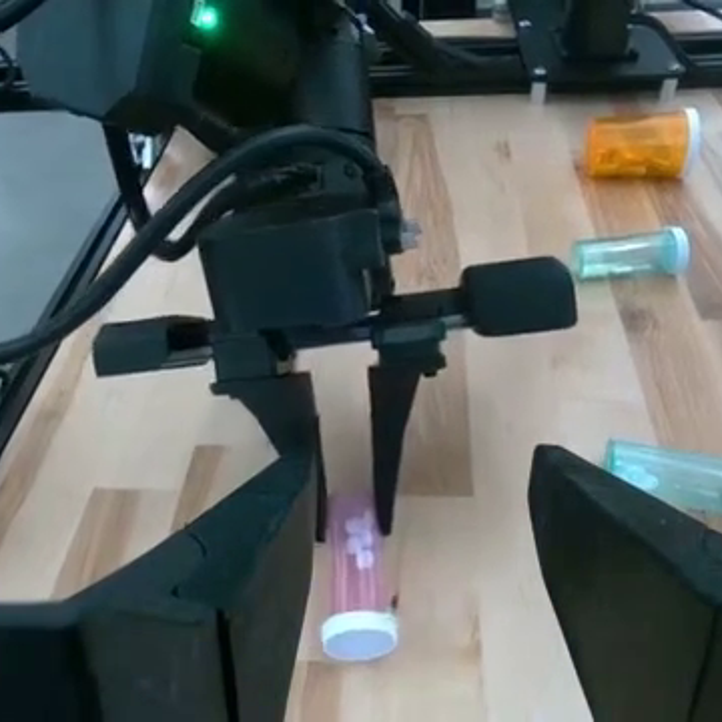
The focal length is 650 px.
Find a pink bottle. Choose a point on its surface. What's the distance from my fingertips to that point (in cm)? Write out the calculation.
Where the fingertips would meet: pixel (426, 476), depth ≈ 10.9 cm
Pink bottle: pixel (362, 624), depth ≈ 23.5 cm
Ahead = object depth − fingertip depth = 23.5 − 10.9 = 12.6 cm
Right of the fingertips ≈ -1.1 cm
Down from the fingertips ≈ 7.5 cm
Straight-line distance = √(ahead² + right² + down²) = √(12.6² + (-1.1)² + 7.5²) = 14.7 cm
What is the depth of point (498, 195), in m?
0.453
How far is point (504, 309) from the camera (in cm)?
23.4
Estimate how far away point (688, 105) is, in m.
0.528
